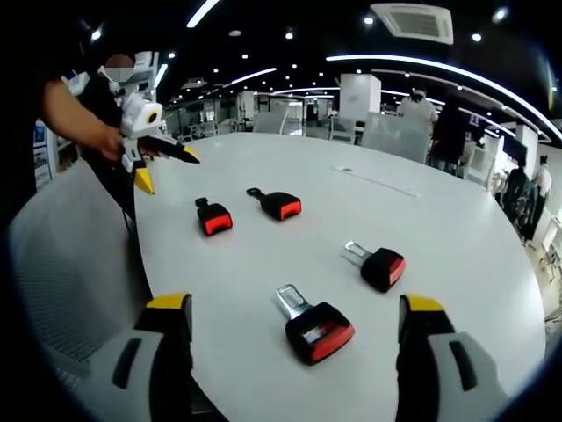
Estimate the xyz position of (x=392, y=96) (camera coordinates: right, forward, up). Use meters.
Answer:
(3.677, 4.686, 4.141)

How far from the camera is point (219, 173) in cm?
55.9

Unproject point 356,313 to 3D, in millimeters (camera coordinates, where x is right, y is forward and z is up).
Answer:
(73, 168, -104)

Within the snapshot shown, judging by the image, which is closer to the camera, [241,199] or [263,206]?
[263,206]

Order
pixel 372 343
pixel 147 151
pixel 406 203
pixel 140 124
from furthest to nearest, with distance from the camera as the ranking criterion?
pixel 406 203 > pixel 147 151 > pixel 140 124 > pixel 372 343

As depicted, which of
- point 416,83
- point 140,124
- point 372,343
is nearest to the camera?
point 372,343

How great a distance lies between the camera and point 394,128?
93.0 centimetres

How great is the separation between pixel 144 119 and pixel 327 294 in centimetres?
38.0

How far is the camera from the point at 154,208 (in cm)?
36.1

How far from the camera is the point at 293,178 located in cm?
51.0

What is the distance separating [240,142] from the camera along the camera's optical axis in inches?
44.05

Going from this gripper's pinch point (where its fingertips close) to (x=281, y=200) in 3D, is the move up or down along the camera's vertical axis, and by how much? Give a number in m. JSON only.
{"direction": "up", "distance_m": 0.087}

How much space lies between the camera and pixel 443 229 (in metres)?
0.295

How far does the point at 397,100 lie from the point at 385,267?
7094 millimetres

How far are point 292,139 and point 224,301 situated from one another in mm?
1217

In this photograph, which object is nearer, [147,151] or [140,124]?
[140,124]

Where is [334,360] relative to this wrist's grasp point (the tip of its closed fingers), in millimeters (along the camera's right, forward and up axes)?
(38, 0, -68)

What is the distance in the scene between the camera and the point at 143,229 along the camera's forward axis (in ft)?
0.943

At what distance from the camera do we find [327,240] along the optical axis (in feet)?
0.908

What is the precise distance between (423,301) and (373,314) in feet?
0.342

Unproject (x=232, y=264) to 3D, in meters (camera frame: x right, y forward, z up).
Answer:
(-0.072, 0.231, -0.064)

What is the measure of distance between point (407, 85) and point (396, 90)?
562 millimetres

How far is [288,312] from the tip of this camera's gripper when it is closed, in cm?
5.8

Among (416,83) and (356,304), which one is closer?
(356,304)

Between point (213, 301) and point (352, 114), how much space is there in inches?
222.52

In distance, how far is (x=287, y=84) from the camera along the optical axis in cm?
560.0

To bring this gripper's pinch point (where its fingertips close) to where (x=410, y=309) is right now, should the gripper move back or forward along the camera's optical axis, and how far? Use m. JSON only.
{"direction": "back", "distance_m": 0.048}
